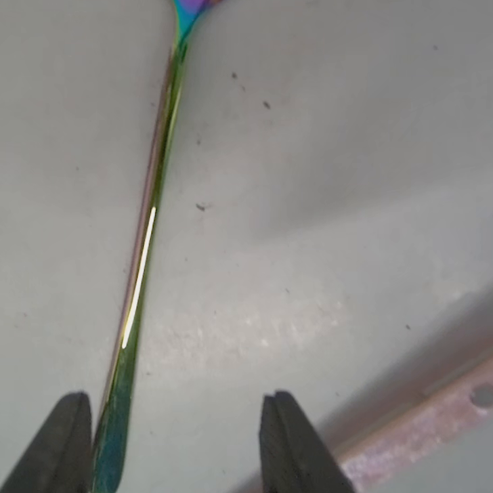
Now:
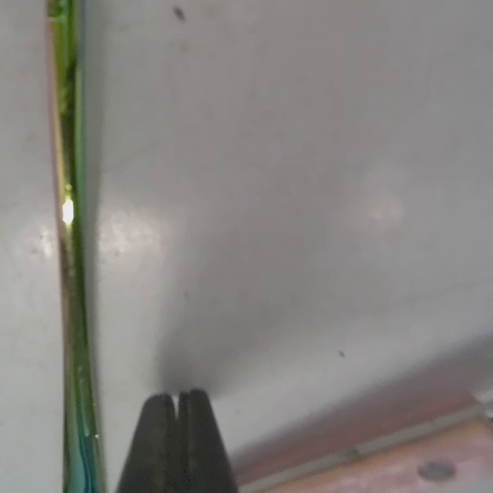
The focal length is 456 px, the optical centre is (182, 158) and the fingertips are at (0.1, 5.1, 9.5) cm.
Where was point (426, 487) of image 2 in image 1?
[479, 415]
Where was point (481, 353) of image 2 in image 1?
out of view
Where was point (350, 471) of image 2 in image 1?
[419, 409]
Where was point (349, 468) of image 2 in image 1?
[418, 407]
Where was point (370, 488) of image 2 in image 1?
[436, 423]
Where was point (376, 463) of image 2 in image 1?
[438, 397]
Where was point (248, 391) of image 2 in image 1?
[324, 372]
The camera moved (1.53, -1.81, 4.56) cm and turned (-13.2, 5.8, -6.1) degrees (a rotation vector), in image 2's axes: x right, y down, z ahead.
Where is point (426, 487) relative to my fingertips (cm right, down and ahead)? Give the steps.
Match in image 1: (479, 415)
Lens distortion: small
With the camera's turn undone = (479, 415) rotated by (13.2, -5.8, 6.1) degrees = (374, 304)
Shift in y = 304 − 487 = -183 px
Pixels from centre = 304 − 158 = 146 px
Depth = (focal length × move down − pixels from centre × move ahead) / shift = (456 × (-1.81) − 146 × 4.56) / (-183) = (-825.36 − 665.76) / (-183) = -1491.12 / (-183) = 8.1 cm
Right of the camera ≈ 4.4 cm
Down from the camera ≈ 5.5 cm
From the fingertips = (right, down, depth) − fingertips = (4.4, 5.5, 8.1) − (0.1, 5.1, 9.5) = (4.3, 0.4, -1.4) cm
Between the fingers? maybe
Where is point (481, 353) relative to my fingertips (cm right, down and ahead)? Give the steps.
Match in image 1: out of view, so can't triangulate
Depth by eye ≈ 8.1 cm
Right of the camera ≈ 5.3 cm
Down from the camera ≈ 3.3 cm
From the fingertips = (right, down, depth) − fingertips = (5.3, 3.3, 8.1) − (0.1, 5.1, 9.5) = (5.2, -1.8, -1.4) cm
Between the fingers? no
